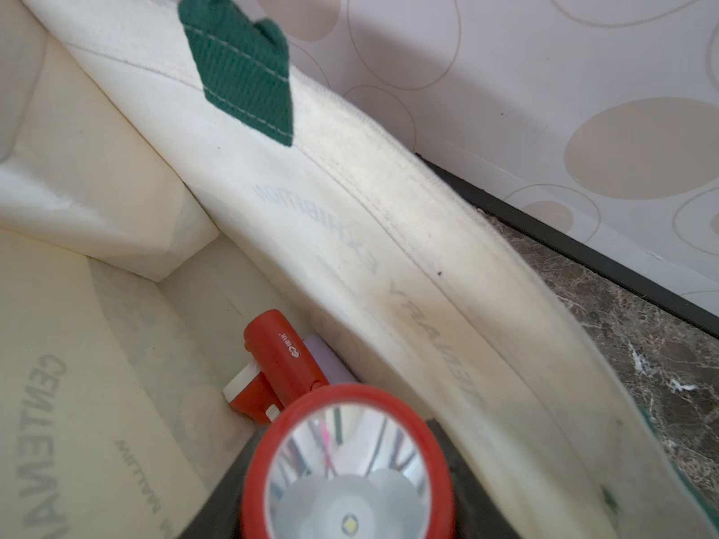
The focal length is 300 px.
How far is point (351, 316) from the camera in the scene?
0.688 ft

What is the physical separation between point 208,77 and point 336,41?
0.790 feet

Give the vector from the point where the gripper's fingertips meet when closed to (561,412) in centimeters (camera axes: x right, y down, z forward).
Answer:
(6.6, -0.8, 0.2)

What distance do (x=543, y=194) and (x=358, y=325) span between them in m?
0.263

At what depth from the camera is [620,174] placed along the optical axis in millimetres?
280

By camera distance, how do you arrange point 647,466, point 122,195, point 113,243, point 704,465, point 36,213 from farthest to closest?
point 704,465
point 113,243
point 122,195
point 36,213
point 647,466

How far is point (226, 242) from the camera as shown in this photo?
0.286 m

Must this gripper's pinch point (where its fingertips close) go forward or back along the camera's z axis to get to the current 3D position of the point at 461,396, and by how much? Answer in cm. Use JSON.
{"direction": "forward", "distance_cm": 5.9}

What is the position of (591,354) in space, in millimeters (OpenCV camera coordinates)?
(59, 20, 80)

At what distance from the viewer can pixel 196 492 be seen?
0.581ft

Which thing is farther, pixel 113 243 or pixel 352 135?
pixel 113 243

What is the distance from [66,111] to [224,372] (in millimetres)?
209

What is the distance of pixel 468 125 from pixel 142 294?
13.13 inches

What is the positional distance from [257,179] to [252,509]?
13.9 cm

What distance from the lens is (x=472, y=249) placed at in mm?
90

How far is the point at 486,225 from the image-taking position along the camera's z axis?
0.085 m

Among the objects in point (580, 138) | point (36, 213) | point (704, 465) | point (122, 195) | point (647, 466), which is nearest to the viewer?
point (647, 466)

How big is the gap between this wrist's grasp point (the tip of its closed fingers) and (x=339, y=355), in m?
0.179

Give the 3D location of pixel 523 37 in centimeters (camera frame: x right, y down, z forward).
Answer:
(11.9, -15.8, 22.5)

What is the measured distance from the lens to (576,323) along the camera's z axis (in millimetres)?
81

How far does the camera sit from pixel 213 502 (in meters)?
0.063

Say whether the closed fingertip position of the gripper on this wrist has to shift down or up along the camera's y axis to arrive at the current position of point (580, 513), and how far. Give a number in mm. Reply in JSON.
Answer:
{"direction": "down", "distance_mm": 29}

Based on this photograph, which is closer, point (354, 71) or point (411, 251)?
point (411, 251)

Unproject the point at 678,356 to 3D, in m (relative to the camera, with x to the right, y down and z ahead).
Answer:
(0.329, 0.084, 0.327)

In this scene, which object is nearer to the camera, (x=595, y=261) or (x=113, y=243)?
(x=113, y=243)

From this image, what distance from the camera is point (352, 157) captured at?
101 mm

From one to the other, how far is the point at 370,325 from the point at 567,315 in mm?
126
